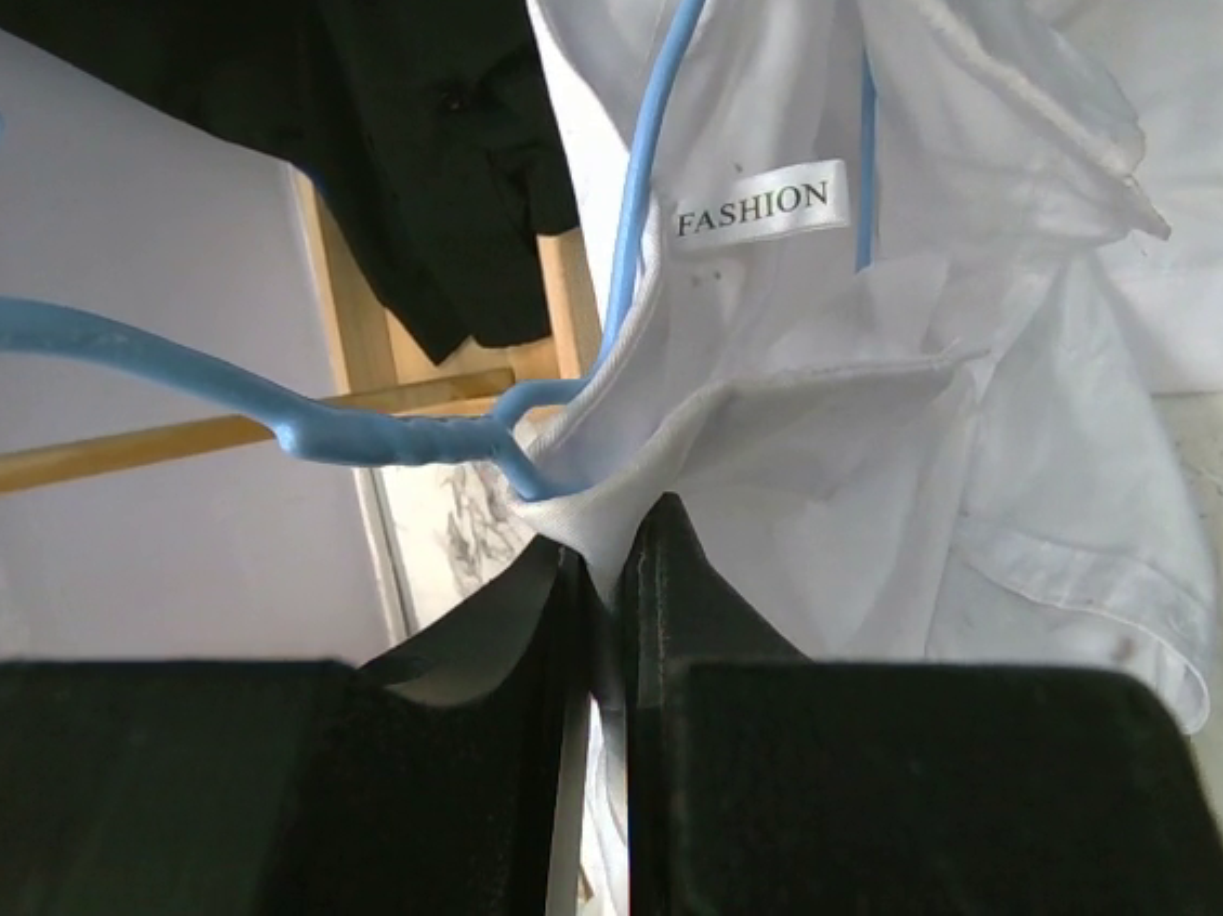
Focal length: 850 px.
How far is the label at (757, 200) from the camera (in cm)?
16.2
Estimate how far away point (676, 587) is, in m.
0.098
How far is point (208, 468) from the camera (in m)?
0.641
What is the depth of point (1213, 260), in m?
0.377
